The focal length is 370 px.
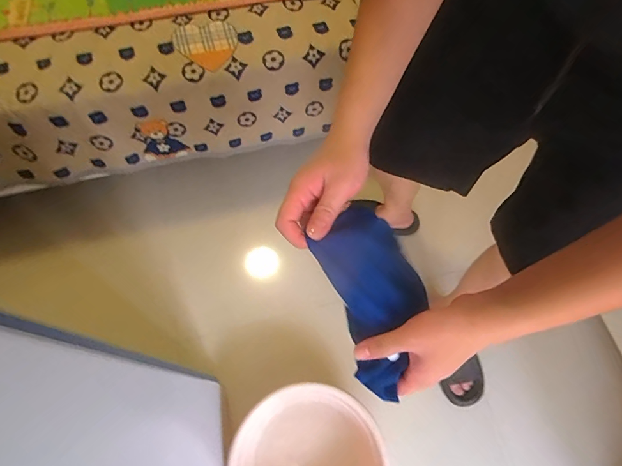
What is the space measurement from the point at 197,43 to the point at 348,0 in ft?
1.362

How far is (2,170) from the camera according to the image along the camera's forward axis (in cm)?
97.8

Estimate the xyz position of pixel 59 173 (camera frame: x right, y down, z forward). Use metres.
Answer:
(-0.685, -0.163, 1.018)

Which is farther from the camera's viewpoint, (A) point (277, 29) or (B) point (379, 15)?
(A) point (277, 29)

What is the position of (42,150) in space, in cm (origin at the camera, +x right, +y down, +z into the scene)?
(-68.3, -21.0, 95.1)

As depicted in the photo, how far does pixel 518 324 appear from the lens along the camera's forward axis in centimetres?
33.3

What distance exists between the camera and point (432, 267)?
1.228 meters

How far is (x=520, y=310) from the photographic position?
0.335 metres

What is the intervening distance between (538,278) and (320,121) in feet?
2.846

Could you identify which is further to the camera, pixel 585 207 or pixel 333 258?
pixel 585 207

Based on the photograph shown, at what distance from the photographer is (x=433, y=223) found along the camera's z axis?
3.670ft

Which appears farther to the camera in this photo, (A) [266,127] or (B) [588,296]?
(A) [266,127]

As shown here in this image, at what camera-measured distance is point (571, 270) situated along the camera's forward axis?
330 mm

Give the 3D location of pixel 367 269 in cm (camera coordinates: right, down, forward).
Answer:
(5.9, 3.8, 39.1)

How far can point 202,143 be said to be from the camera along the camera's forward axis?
1.080 m

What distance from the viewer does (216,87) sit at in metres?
0.920

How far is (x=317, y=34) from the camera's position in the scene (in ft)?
3.110

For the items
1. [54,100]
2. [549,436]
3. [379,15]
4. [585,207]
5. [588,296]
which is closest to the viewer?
[588,296]

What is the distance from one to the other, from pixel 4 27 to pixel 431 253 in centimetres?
130.2

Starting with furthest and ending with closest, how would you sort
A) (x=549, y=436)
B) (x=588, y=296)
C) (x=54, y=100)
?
(x=549, y=436) → (x=54, y=100) → (x=588, y=296)

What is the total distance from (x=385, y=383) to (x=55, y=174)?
41.20 inches

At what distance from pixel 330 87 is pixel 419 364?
0.831m

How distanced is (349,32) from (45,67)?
742mm
